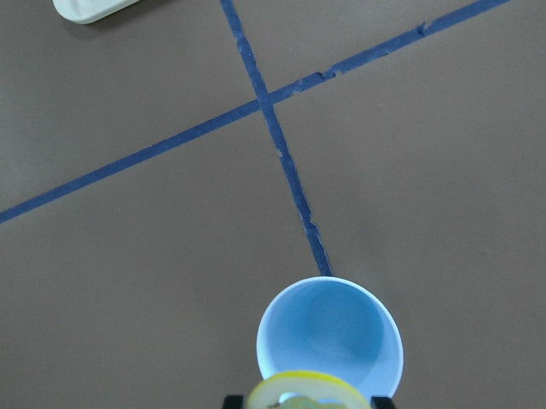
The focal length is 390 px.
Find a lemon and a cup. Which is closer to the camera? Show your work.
Lemon: at (306, 388), depth: about 14.7 cm
Cup: at (330, 335), depth: about 28.4 cm
Compare the depths: 14.7 < 28.4
Closer to the camera: lemon
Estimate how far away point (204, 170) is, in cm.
32.3
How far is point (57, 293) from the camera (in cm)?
34.3
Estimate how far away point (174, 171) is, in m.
0.328
